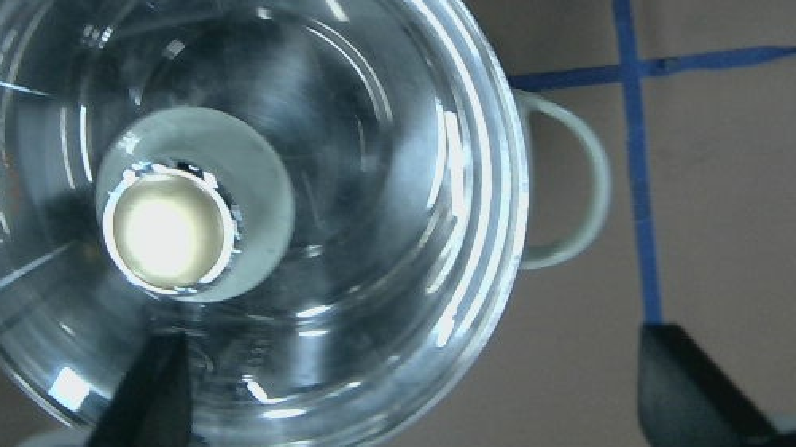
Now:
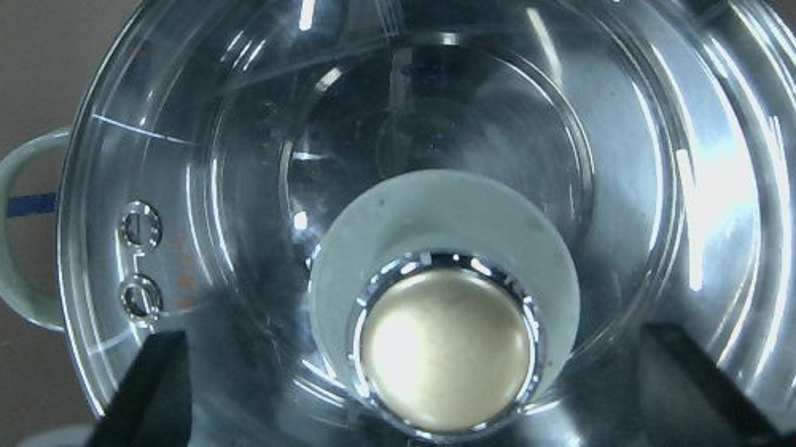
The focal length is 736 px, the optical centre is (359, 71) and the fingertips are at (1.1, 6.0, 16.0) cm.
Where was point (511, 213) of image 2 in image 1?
[241, 139]
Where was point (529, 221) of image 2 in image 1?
[254, 146]
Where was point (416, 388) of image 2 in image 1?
[150, 256]
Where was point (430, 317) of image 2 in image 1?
[165, 206]
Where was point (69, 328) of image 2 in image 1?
out of view
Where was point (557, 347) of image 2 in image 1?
[267, 237]
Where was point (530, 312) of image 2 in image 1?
[238, 210]
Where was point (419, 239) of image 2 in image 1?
[169, 152]
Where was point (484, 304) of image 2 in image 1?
[200, 199]
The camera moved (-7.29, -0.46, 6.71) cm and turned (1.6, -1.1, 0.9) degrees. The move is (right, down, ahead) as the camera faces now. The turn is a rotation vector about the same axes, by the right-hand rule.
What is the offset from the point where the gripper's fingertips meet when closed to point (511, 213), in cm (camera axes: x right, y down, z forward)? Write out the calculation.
Match in image 1: (241, 139)
Lens distortion: small
With the camera's turn undone = (241, 139) rotated by (-1.6, 1.1, -0.9) degrees = (256, 161)
Disparity in x = 256 - 511 = -255 px
Pixels from centre = 256 - 359 = -103 px
Depth = (focal length * move right - pixels from centre * move ahead) / disparity = (736 * (-7.29) - (-103) * 6.71) / (-255) = (-5365.44 - (-691.13)) / (-255) = -4674.31 / (-255) = 18.3 cm
Right of the camera = (x - centre x) * depth / focal length = (511 - 359) * 18.3 / 736 = 3.8 cm
Down from the camera = (y - centre y) * depth / focal length = (213 - 71) * 18.3 / 736 = 3.5 cm
From the fingertips = (right, down, depth) - fingertips = (3.8, 3.5, 18.3) - (1.1, 6.0, 16.0) = (2.7, -2.5, 2.3) cm
Between the fingers? no
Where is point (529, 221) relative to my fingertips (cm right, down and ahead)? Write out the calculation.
Match in image 1: (254, 146)
Lens distortion: small
With the camera's turn undone = (254, 146) rotated by (-1.6, 1.1, -0.9) degrees = (269, 168)
Disparity in x = 269 - 529 = -260 px
Pixels from centre = 269 - 359 = -90 px
Depth = (focal length * move right - pixels from centre * move ahead) / disparity = (736 * (-7.29) - (-90) * 6.71) / (-260) = (-5365.44 - (-603.9)) / (-260) = -4761.54 / (-260) = 18.3 cm
Right of the camera = (x - centre x) * depth / focal length = (529 - 359) * 18.3 / 736 = 4.2 cm
Down from the camera = (y - centre y) * depth / focal length = (221 - 71) * 18.3 / 736 = 3.7 cm
From the fingertips = (right, down, depth) - fingertips = (4.2, 3.7, 18.3) - (1.1, 6.0, 16.0) = (3.1, -2.3, 2.3) cm
Between the fingers? no
